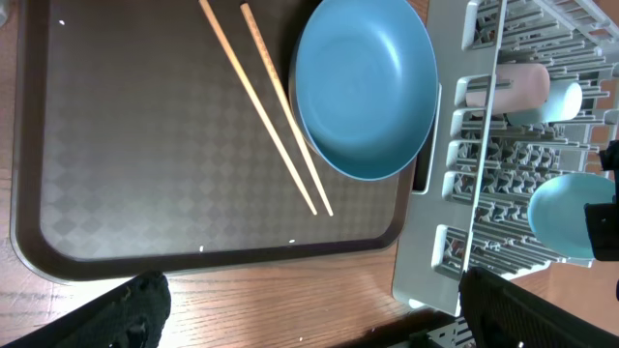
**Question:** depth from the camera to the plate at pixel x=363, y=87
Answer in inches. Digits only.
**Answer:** 14.9

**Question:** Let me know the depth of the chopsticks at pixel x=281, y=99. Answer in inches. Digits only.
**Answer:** 12.9

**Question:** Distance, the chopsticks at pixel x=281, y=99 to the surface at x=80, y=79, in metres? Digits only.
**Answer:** 0.171

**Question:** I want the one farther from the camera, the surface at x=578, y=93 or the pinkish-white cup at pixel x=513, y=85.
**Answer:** surface at x=578, y=93

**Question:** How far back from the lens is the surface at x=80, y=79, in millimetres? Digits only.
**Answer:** 234

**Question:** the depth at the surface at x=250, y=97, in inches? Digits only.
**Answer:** 12.1

